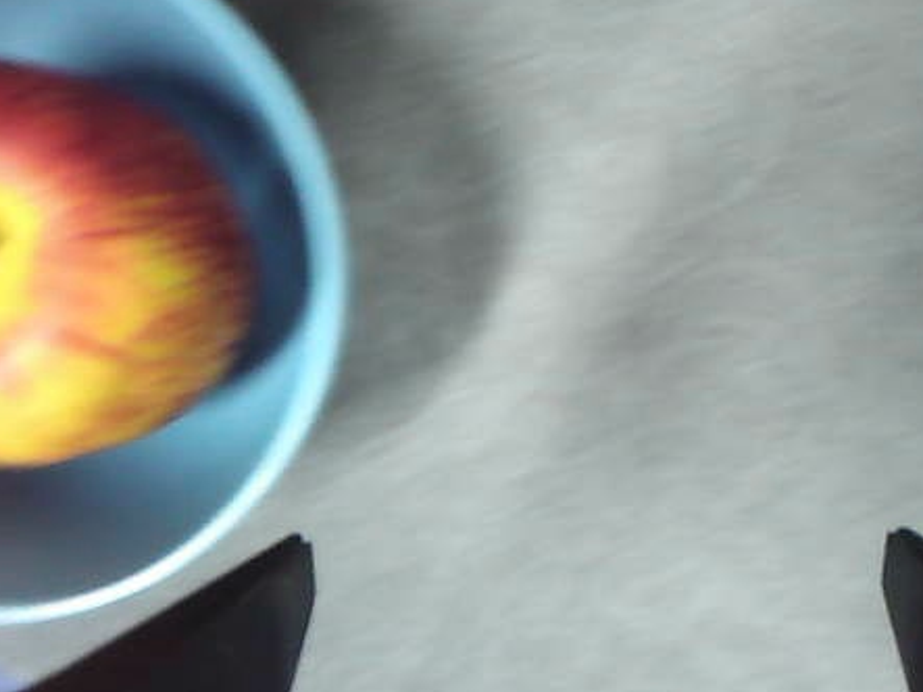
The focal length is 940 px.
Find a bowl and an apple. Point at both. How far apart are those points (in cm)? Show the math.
Bowl: pixel (63, 538), depth ≈ 17.9 cm
Apple: pixel (90, 261), depth ≈ 14.8 cm
Offset in the image plane ≈ 5.5 cm
Depth offset = 17.9 − 14.8 = 3.1 cm
Total distance = √(offset in the image plane² + depth offset²) = √(5.5² + 3.1²) = 6.3 cm
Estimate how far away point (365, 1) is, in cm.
21.0
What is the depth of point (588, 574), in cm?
21.6
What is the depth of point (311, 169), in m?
0.156
